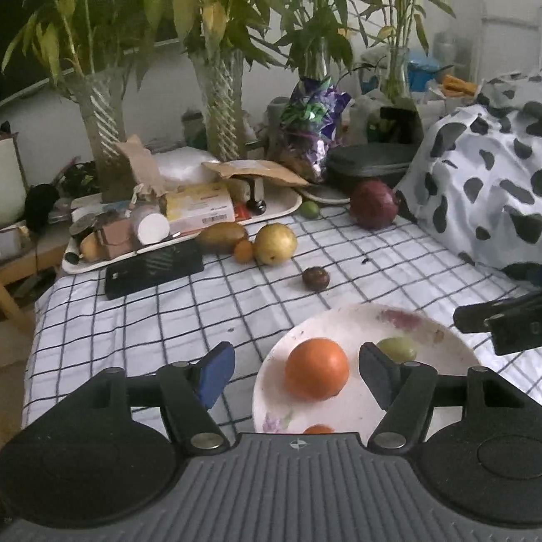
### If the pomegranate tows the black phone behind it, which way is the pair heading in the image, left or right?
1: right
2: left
1

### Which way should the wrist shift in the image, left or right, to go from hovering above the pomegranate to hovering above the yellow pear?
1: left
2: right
1

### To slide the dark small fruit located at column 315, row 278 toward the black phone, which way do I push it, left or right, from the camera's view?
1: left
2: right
1

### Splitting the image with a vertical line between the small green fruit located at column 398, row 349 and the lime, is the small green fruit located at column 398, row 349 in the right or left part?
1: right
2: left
1

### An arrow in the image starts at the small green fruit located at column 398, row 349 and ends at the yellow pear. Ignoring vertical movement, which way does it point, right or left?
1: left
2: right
1

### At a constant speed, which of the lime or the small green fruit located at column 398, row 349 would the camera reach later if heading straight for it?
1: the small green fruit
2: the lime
2

